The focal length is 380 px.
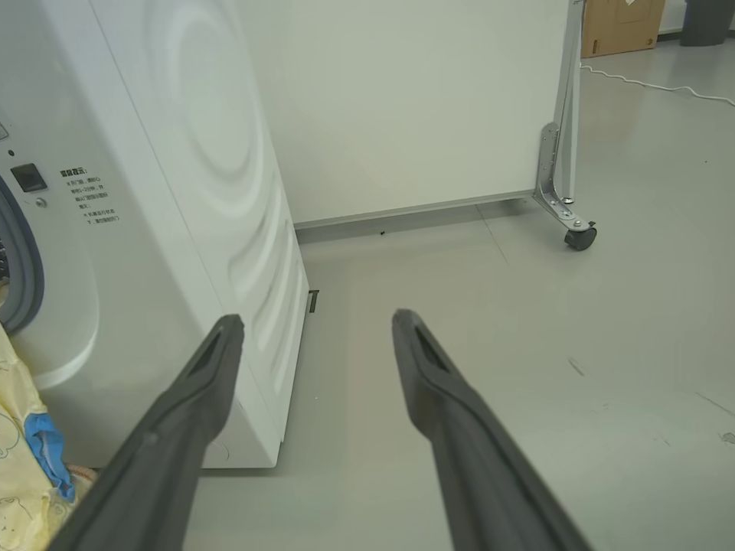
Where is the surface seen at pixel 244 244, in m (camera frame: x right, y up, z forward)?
(-0.159, 0.041, 0.467)

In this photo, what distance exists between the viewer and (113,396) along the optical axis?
15.82 inches

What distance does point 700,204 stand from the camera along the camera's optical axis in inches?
34.36

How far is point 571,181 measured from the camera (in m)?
0.903

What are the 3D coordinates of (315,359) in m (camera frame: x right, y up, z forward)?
(-0.097, -0.154, 0.687)

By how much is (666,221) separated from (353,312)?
0.693 m

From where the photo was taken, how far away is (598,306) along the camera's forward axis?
69.9 cm

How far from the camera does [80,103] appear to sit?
8.61 inches

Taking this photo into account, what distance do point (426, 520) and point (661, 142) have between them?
1205mm

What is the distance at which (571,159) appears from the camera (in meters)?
0.871

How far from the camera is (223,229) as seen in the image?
1.328 feet

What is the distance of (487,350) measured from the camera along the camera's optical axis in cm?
65.5

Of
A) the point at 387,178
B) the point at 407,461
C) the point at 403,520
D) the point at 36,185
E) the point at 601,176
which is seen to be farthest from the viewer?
the point at 601,176

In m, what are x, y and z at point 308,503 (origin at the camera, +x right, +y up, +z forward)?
(-0.078, -0.303, 0.485)

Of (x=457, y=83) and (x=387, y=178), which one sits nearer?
(x=457, y=83)

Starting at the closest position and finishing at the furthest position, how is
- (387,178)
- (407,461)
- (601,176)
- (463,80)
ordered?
(407,461) → (463,80) → (387,178) → (601,176)

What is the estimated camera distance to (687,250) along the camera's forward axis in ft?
2.531

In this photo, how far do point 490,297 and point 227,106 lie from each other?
0.572m

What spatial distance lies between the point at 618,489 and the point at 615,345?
23.5 cm

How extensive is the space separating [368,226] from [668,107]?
110.5 cm

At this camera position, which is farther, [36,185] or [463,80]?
[463,80]

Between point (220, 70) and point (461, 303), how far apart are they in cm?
56.8
